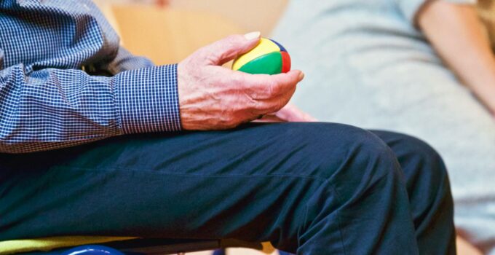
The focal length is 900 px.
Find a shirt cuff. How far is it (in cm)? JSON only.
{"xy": [148, 100], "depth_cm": 101.7}
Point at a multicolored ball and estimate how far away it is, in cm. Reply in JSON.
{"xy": [264, 59], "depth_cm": 103.8}
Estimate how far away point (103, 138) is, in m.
1.031
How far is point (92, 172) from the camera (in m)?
1.021
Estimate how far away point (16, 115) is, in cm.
98.4
